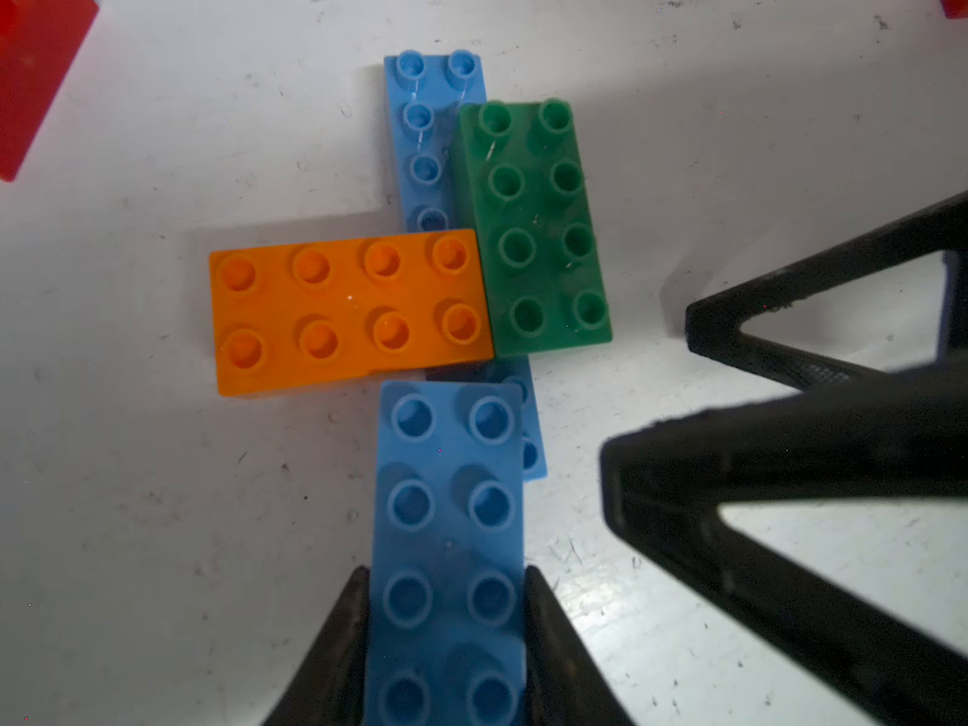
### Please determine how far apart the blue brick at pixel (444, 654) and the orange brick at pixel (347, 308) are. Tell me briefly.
6.9 cm

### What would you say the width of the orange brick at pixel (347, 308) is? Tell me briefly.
Somewhere near 3.1 cm.

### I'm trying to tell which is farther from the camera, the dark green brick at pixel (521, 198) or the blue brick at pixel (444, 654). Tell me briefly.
The dark green brick is the farther one.

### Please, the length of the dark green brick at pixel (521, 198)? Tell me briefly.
It comes to about 6.2 cm.

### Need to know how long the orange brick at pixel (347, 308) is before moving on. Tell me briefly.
It's 6.3 cm long.

